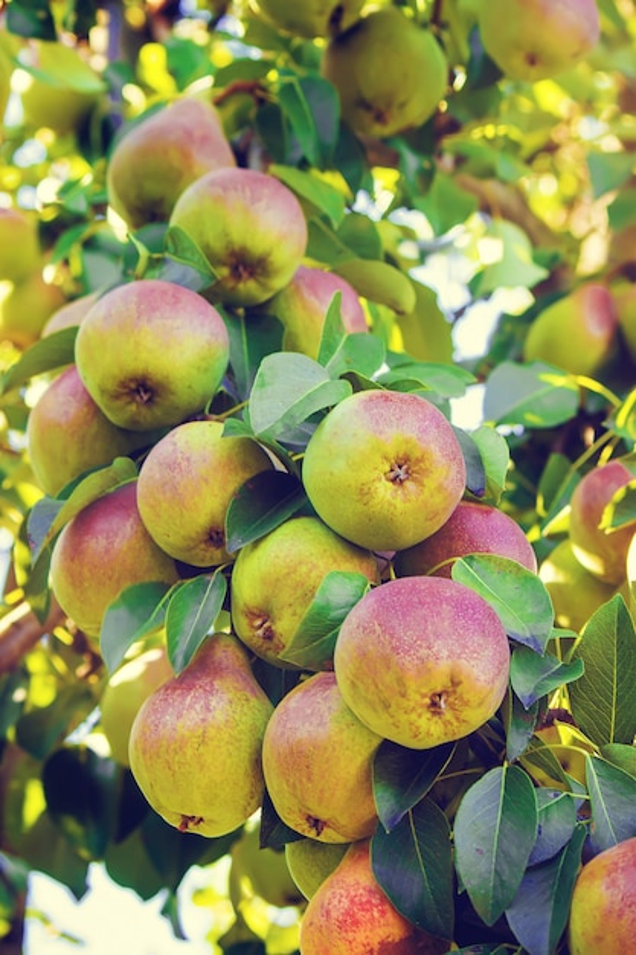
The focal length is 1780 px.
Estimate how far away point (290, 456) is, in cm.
92.7
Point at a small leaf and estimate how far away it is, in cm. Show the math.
Pixel: (494, 838)
Endpoints: (484, 920), (505, 766)
Span in pixels = sqrt((505 - 484)^2 + (920 - 766)^2) = 155 px
Physical span ≈ 6.7 cm
Distance from the camera = focal length * physical span / span in pixels = 1780 * 6.7 / 155 = 76.9 cm
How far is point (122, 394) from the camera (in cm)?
98.8
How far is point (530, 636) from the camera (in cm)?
81.8
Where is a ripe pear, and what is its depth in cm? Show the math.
Pixel: (203, 742)
Endpoints: (189, 832), (220, 633)
Span in pixels = sqrt((220 - 189)^2 + (832 - 633)^2) = 201 px
Physical span ≈ 9.6 cm
Distance from the camera = focal length * physical span / span in pixels = 1780 * 9.6 / 201 = 85.0 cm
